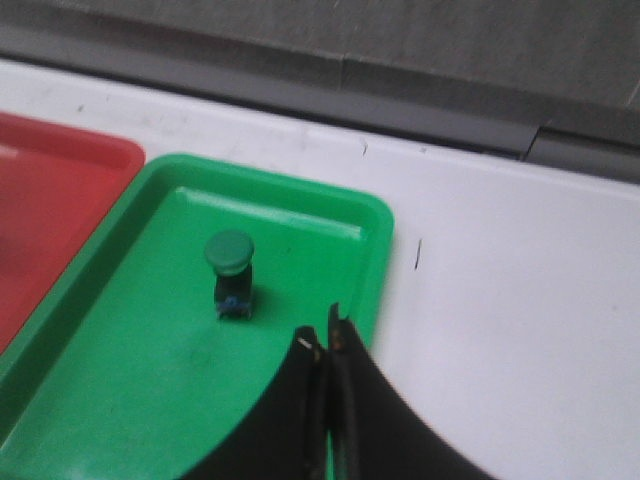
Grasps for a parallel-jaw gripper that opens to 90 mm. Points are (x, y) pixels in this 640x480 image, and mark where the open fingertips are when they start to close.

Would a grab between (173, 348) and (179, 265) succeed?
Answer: No

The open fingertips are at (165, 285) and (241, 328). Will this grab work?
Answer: No

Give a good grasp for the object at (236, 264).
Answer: [[194, 276], [267, 267]]

